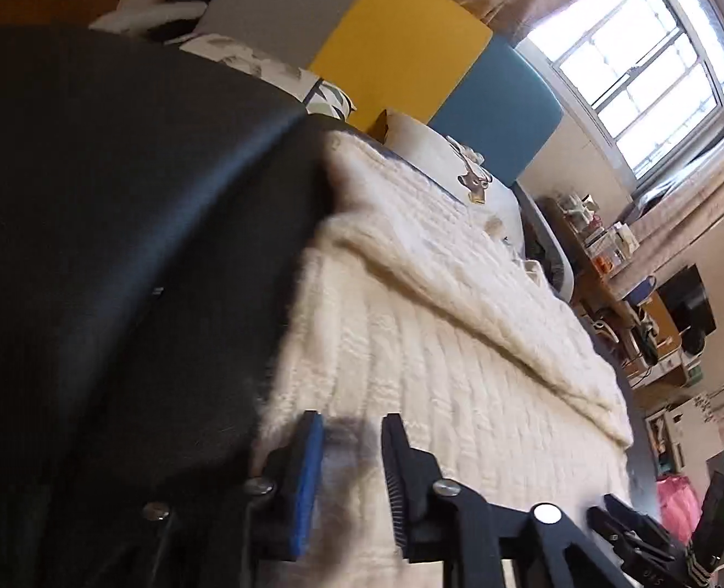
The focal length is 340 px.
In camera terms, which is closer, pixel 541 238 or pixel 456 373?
pixel 456 373

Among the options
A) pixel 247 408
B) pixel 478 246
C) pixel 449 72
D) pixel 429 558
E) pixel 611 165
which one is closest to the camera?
pixel 429 558

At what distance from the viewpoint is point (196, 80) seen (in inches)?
10.25

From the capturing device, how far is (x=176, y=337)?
0.382 ft

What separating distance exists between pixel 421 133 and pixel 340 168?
2.320 feet

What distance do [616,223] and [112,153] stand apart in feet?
5.87

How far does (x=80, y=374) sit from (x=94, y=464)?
0.03m

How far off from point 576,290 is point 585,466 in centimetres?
111.2

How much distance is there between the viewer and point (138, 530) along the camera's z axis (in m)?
0.05

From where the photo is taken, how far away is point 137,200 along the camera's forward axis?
5.71 inches

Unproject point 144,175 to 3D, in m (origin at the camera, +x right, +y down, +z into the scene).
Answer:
(-0.123, -0.073, 0.157)

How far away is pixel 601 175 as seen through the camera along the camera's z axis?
4.073ft

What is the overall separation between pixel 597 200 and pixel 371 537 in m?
1.78

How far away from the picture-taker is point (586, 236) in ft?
4.03

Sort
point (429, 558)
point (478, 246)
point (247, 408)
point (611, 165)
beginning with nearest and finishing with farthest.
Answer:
point (429, 558) < point (247, 408) < point (478, 246) < point (611, 165)

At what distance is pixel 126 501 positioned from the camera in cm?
6.9

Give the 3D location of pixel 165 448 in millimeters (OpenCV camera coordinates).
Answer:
(-64, 49, 88)

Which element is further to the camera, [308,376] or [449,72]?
[449,72]

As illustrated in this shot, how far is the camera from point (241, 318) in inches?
5.49

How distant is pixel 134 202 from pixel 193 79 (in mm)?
214

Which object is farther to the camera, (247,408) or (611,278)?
(611,278)

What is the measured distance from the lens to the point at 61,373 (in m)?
0.08

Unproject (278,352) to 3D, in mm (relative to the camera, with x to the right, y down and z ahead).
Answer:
(-34, 23, 133)
